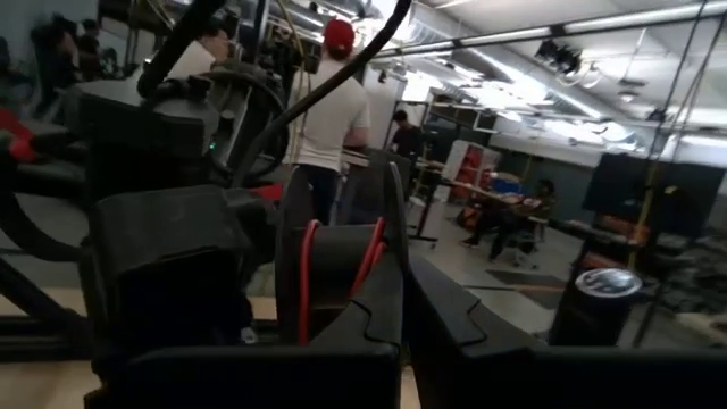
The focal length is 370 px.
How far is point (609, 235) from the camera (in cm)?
230.1
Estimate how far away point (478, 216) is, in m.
5.091
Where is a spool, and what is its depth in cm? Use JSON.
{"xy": [339, 250], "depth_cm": 12.0}
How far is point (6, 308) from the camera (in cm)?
51.0
